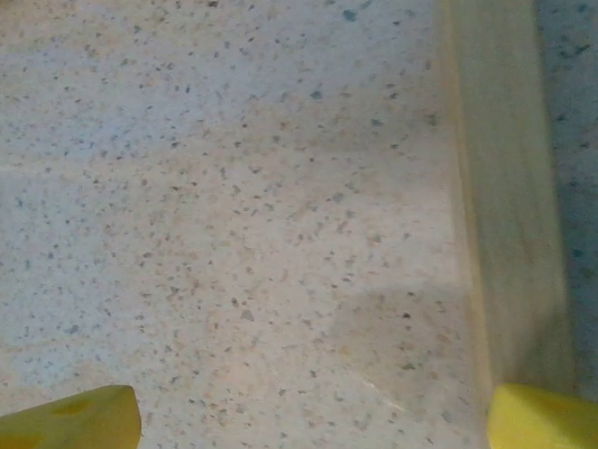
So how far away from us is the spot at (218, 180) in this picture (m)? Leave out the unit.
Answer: 0.167
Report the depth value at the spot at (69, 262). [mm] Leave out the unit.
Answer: 209
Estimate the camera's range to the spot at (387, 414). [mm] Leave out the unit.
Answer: 134
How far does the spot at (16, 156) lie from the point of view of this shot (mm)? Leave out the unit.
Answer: 230
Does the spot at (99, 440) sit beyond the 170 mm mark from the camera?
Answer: No.
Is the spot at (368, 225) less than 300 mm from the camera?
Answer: Yes.
